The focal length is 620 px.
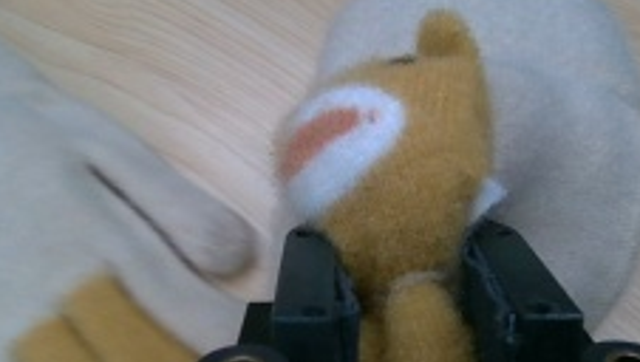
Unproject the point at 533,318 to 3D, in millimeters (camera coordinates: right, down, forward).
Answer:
(25, 16, 69)

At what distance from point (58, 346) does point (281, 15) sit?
16.9 cm

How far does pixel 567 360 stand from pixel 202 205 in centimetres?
15.8

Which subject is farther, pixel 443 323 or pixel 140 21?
pixel 140 21

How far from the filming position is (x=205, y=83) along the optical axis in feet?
0.828

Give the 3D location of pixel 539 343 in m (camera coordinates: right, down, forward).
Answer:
(0.026, 0.019, 0.069)

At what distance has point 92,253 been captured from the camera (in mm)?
185

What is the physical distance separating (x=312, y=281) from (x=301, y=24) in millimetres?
209

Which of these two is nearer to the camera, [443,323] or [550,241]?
[443,323]

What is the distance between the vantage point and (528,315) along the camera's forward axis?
0.069 m

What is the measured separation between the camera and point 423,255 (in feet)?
0.294

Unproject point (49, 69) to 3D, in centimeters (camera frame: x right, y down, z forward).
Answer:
(-11.0, -4.5, 25.9)

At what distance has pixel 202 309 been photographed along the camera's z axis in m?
0.186

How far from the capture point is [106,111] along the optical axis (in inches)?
9.57

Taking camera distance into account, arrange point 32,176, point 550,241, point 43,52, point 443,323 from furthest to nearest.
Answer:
point 43,52
point 32,176
point 550,241
point 443,323

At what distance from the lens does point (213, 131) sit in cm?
23.7

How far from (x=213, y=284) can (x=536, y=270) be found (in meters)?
0.133

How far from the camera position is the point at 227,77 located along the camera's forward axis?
254 mm

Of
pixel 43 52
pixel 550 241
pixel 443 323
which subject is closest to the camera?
pixel 443 323

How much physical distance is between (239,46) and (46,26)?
86mm

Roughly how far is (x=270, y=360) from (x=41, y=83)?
0.211 metres

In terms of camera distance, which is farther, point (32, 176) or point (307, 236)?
point (32, 176)

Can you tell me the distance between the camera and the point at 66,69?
259 mm
